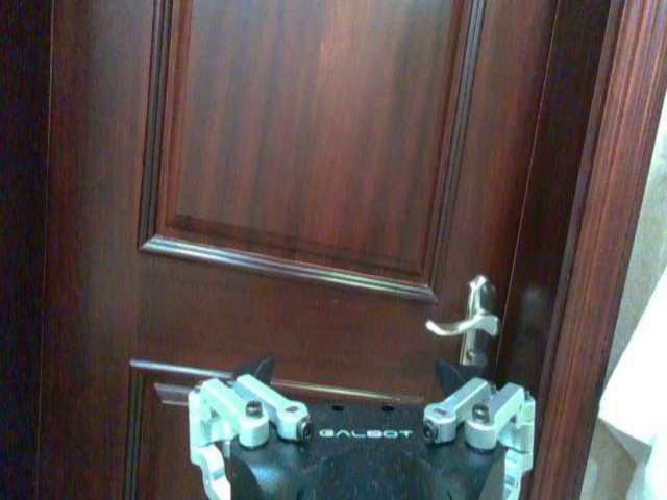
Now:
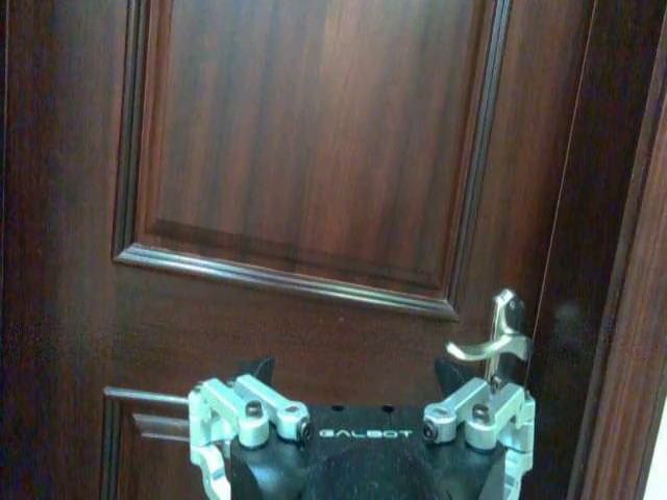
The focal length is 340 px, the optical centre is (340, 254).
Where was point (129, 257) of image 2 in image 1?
[152, 247]
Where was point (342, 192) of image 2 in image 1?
[336, 190]
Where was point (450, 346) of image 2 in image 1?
[430, 324]
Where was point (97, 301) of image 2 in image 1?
[123, 285]
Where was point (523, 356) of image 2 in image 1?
[494, 332]
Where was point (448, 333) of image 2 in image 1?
[429, 314]
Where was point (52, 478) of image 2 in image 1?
[85, 439]
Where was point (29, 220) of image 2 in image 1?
[66, 214]
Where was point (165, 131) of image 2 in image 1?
[183, 138]
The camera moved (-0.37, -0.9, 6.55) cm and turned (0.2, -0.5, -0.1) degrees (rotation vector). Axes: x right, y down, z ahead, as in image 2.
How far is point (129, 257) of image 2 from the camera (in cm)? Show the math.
Same point in image 1: (152, 247)
Lens distortion: small
Without the rotation = (152, 247) rotated by (-0.2, 0.5, 0.1) degrees = (156, 248)
Disparity in x = 156 − 129 = 27 px
Pixels from centre = 156 − 340 = -184 px
Depth = (focal length × move right − pixels from centre × move ahead) ÷ disparity = (340 × (-0.37) − (-184) × 6.55) ÷ 27 = (-125.8 − (-1205.2)) ÷ 27 = 1079.4 ÷ 27 = 40.0 cm
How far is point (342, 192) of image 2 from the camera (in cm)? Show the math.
Same point in image 1: (336, 190)
Lens distortion: small, but non-square pixels can throw off triangulation
Depth ≈ 43.0 cm
